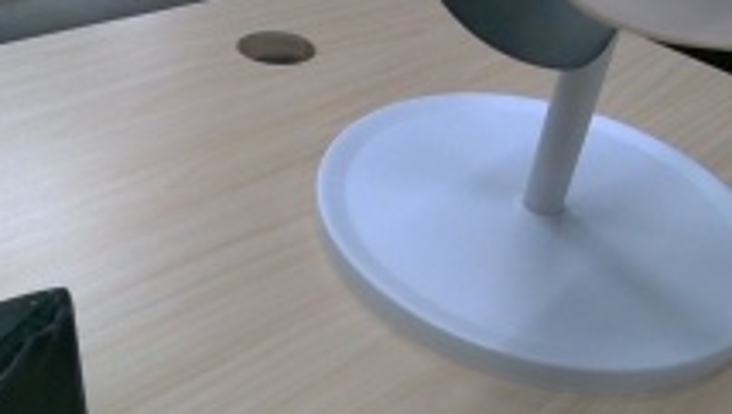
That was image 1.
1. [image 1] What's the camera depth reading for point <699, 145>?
The camera is separated from point <699, 145> by 0.44 metres.
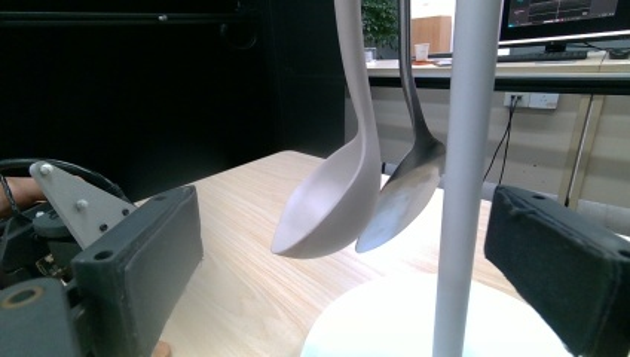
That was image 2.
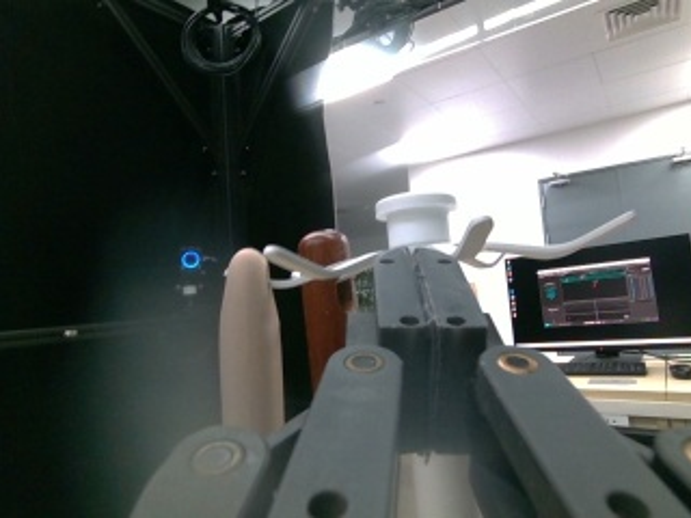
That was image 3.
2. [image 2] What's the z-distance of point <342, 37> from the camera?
Point <342, 37> lies at roughly 0.15 metres from the camera.
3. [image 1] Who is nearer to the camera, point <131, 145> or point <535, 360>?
Of the two, point <131, 145> and point <535, 360>, the one nearest the camera is point <535, 360>.
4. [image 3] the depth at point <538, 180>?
The image puts point <538, 180> at a depth of 4.43 metres.
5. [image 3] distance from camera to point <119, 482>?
Looking through the camera, point <119, 482> is about 1.34 metres away.
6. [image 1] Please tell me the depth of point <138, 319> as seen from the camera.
The distance from the camera to point <138, 319> is 0.27 metres.
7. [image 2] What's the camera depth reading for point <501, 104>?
The depth of point <501, 104> is 1.26 metres.
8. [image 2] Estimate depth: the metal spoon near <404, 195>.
From the lens, the metal spoon near <404, 195> is about 0.20 metres away.
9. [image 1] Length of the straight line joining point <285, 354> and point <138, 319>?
As the crow flies, point <285, 354> to point <138, 319> is 0.06 metres.
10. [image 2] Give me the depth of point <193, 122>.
Along the camera's viewing axis, point <193, 122> is 1.42 metres out.
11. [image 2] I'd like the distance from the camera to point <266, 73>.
Seen from the camera, point <266, 73> lies at a depth of 1.56 metres.
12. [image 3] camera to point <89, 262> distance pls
In camera coordinates, point <89, 262> has a depth of 1.33 metres.
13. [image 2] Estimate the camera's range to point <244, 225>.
The camera's distance to point <244, 225> comes out to 0.46 metres.
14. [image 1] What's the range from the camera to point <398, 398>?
By my estimate, point <398, 398> is 0.26 metres from the camera.
